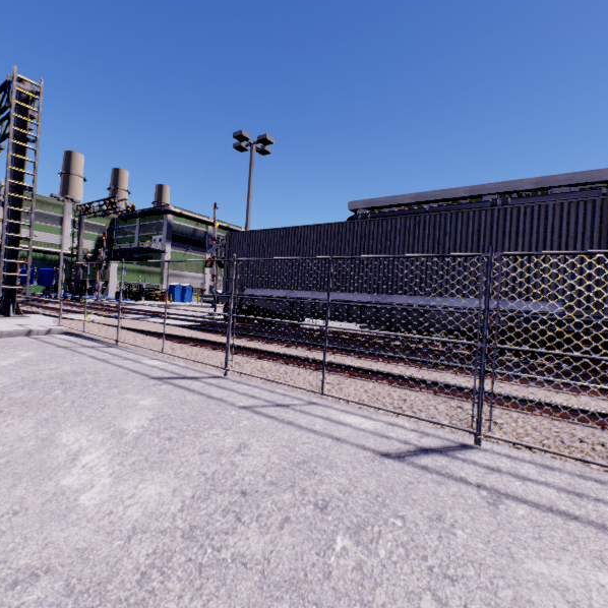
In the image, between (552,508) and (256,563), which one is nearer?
(256,563)

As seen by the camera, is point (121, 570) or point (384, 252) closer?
point (121, 570)

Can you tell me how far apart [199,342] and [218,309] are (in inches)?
1169

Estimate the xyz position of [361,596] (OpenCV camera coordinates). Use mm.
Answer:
(325, 1661, 1886)

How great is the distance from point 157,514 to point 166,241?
52860mm

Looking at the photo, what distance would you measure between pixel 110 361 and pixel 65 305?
21.2 meters

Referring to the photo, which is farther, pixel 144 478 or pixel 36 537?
pixel 144 478

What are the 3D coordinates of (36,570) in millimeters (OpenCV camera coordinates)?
(-1715, 1704, 2075)

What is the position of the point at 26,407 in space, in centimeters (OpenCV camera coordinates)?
(-381, 141, 442)

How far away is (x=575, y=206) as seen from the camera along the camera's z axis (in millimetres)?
7577

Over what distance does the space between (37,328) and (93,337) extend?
2.11 metres

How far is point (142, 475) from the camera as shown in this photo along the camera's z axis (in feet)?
9.73

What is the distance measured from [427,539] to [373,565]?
0.42 meters

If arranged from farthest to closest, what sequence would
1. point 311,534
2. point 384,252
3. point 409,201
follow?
point 409,201, point 384,252, point 311,534

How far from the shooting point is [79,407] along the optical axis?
4270 mm

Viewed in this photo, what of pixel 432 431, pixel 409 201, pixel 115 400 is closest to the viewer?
pixel 432 431

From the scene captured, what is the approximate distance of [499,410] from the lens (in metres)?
4.58

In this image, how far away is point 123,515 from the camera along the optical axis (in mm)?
2561

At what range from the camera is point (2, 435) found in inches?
150

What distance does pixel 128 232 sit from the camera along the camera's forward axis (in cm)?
5672

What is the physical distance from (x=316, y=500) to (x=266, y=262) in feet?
35.4

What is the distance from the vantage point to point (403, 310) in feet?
31.6

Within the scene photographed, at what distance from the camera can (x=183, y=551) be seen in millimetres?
2237
